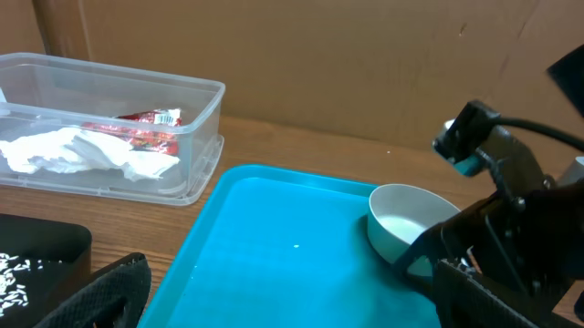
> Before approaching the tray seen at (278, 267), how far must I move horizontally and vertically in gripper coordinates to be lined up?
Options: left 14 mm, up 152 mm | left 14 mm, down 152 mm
left 14 mm, down 152 mm
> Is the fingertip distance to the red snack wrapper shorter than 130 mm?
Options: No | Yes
No
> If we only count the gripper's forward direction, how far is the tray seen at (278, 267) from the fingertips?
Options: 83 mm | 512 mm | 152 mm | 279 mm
152 mm
